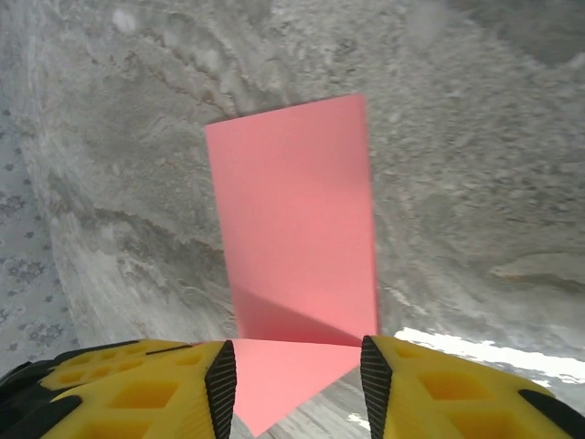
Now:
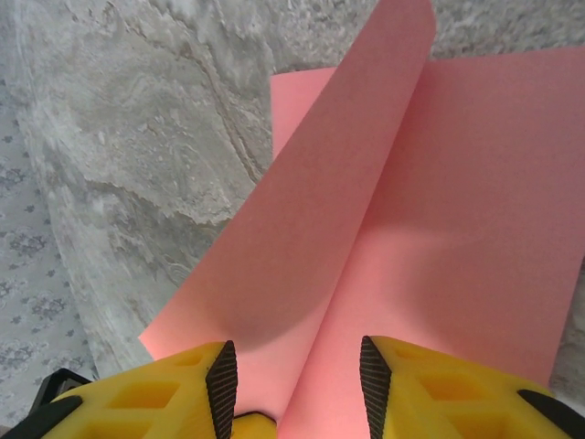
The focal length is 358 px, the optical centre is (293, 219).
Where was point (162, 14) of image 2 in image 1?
[185, 65]
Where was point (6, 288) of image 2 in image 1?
[4, 315]
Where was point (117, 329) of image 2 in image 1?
hidden
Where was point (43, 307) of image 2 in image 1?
[40, 334]
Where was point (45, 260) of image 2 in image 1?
[43, 285]
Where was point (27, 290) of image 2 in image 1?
[25, 316]
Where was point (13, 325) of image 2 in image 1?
[9, 352]
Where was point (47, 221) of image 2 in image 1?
[47, 247]
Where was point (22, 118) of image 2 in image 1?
[27, 147]
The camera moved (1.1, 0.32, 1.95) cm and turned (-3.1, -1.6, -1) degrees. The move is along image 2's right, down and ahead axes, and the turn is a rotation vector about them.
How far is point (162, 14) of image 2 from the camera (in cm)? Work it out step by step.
In image 1: (185, 65)
Lens distortion: small
Corrected for the turn = (185, 65) rotated by (3.1, 1.6, 1) degrees = (196, 41)
Disparity in x = 196 - 162 = 34 px
Pixels from centre = 196 - 293 = -97 px
Depth = (focal length * move right - pixels from centre * move ahead) / disparity = (358 * 1.1 - (-97) * 1.95) / 34 = (393.8 - (-189.15)) / 34 = 582.95 / 34 = 17.1 cm
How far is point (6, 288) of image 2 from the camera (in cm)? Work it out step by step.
In image 1: (4, 315)
Lens distortion: small
Corrected for the turn = (4, 315) rotated by (3.1, 1.6, 1) degrees = (22, 288)
Disparity in x = 22 - 6 = 16 px
Pixels from centre = 22 - 293 = -271 px
Depth = (focal length * move right - pixels from centre * move ahead) / disparity = (358 * 1.1 - (-271) * 1.95) / 16 = (393.8 - (-528.45)) / 16 = 922.25 / 16 = 57.6 cm
